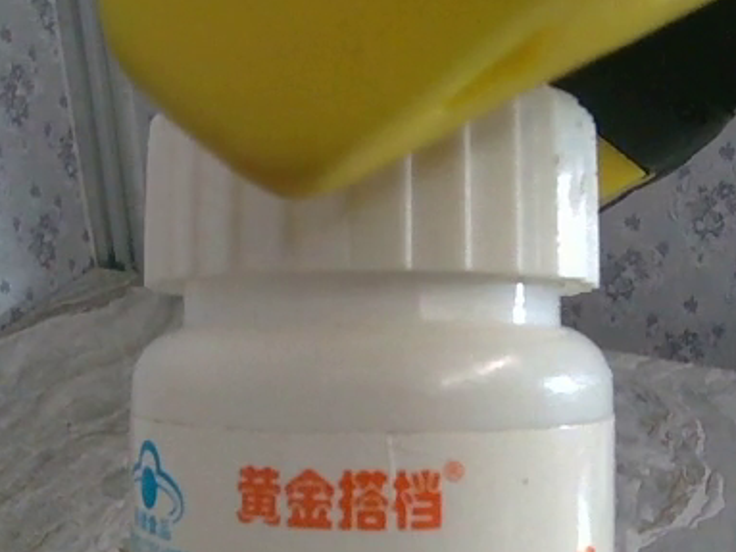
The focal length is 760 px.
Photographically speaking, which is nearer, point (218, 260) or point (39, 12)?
point (218, 260)

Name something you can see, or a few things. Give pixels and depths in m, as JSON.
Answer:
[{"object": "white bottle", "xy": [369, 501], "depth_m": 0.047}]

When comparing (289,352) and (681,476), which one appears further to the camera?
(681,476)

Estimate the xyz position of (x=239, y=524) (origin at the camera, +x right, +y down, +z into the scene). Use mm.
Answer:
(-8, 16, 49)

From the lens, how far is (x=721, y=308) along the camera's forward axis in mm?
621

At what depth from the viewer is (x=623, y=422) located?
19.73 inches

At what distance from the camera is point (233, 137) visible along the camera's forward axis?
0.037 meters

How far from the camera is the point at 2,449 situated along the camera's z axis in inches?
18.21

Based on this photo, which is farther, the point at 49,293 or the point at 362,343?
the point at 49,293

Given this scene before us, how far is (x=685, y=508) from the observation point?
428mm

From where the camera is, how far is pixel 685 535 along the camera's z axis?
40.9 centimetres

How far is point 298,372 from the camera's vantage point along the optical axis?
0.049 metres

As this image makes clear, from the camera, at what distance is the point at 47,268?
0.679 metres

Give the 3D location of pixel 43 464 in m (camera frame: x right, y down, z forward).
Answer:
(-0.198, 0.115, 0.450)

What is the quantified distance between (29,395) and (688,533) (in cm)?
42.9

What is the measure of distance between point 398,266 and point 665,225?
610mm

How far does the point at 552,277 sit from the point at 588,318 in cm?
63.2

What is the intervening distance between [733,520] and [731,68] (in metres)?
0.377
